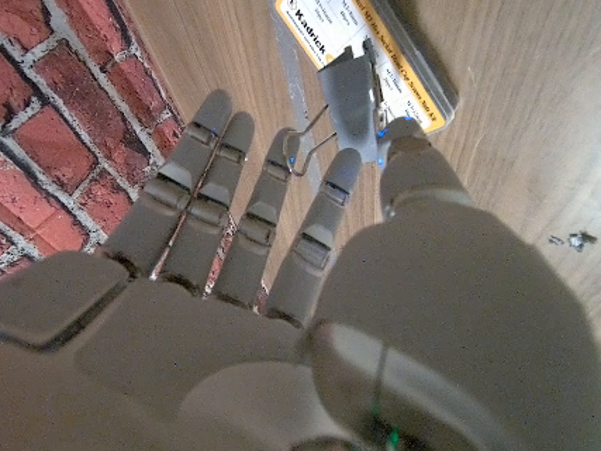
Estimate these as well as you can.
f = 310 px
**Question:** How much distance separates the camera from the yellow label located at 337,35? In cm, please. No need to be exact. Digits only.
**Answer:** 21

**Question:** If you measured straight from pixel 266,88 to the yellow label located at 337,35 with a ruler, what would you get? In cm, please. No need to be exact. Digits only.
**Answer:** 12

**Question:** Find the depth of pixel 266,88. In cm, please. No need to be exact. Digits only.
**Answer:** 31

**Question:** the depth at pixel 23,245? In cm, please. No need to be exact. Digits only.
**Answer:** 34

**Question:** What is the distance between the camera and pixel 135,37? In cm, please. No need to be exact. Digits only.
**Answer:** 40

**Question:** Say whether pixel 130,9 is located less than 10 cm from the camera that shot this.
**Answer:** no

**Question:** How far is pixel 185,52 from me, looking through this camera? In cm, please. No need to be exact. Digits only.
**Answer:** 35

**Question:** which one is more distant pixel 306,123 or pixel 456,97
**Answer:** pixel 306,123

